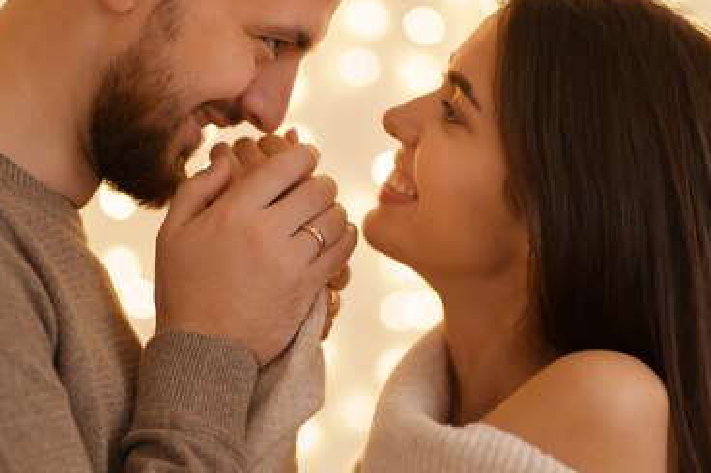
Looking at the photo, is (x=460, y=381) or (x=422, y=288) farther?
(x=422, y=288)

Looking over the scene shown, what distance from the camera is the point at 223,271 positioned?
47.0 inches

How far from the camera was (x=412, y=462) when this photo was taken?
1221 mm

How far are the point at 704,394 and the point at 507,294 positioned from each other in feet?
0.72

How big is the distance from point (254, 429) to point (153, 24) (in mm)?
356

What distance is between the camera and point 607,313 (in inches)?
50.9

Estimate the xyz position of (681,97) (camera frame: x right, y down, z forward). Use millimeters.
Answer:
(296, -126, 1307)

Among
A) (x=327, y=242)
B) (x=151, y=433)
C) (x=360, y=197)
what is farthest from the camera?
(x=360, y=197)

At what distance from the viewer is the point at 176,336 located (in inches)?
45.1

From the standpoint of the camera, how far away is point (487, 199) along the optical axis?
1316mm

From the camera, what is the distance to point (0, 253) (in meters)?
1.03

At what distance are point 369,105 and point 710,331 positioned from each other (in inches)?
20.8

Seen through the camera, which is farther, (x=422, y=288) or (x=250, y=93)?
(x=422, y=288)

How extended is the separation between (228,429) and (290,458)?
0.56 ft

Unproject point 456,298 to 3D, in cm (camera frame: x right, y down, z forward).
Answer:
(10, 6, 140)

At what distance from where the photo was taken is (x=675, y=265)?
1287 millimetres

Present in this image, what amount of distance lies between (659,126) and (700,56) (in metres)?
0.09

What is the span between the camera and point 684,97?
131 centimetres

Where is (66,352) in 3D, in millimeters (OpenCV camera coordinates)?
(-222, 89, 1094)

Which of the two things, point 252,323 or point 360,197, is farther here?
point 360,197

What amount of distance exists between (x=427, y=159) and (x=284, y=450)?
0.30 m

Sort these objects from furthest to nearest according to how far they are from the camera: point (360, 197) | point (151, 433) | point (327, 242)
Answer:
point (360, 197) > point (327, 242) > point (151, 433)

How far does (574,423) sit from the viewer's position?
116 centimetres
